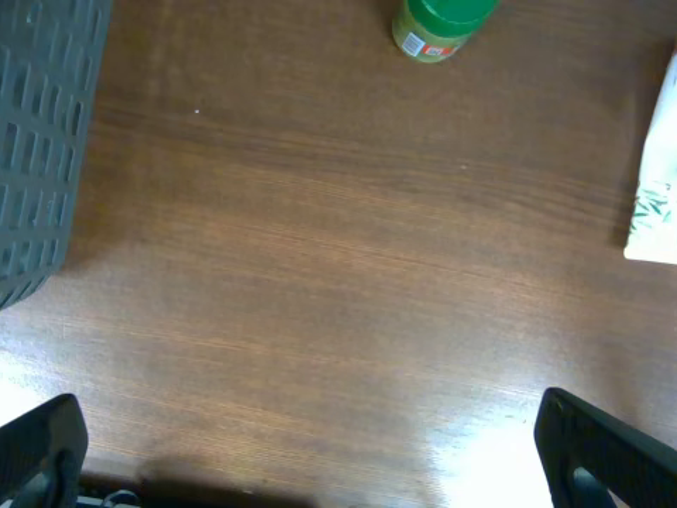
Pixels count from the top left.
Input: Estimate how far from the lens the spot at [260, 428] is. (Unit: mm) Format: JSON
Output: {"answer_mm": 425}
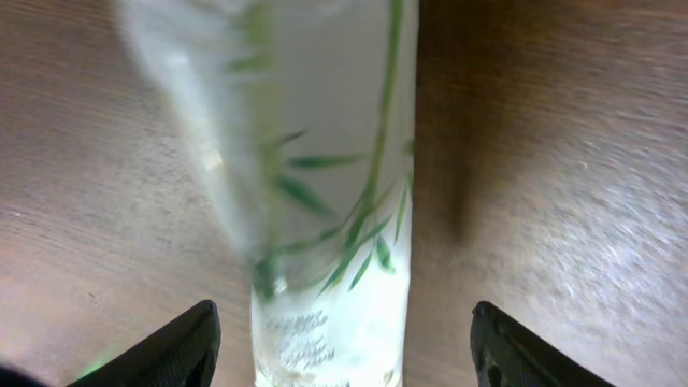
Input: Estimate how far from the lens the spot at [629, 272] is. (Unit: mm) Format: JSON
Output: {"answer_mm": 94}
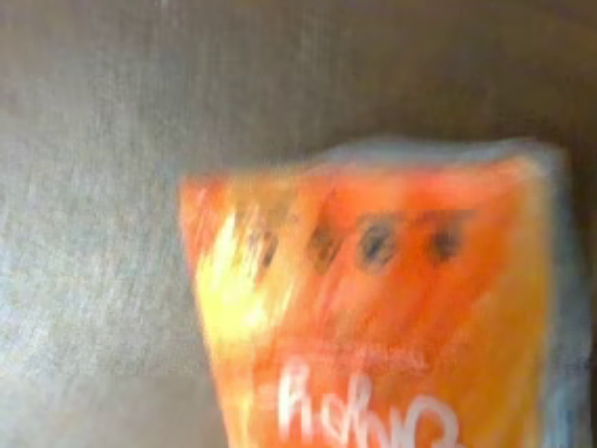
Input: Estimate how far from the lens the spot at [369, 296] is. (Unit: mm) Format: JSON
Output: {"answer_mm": 88}
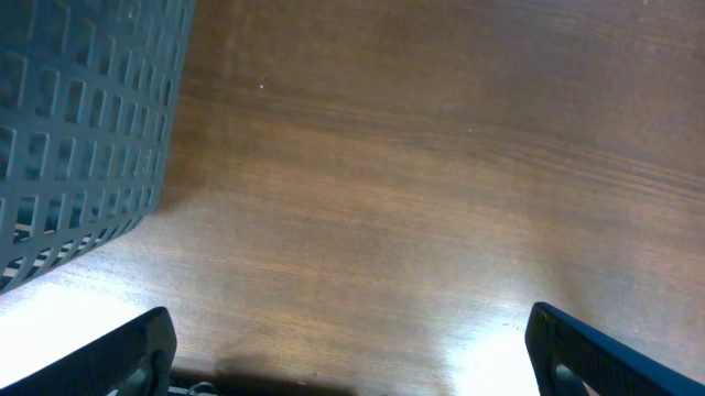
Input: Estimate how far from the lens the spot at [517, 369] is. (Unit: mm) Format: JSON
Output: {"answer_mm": 441}
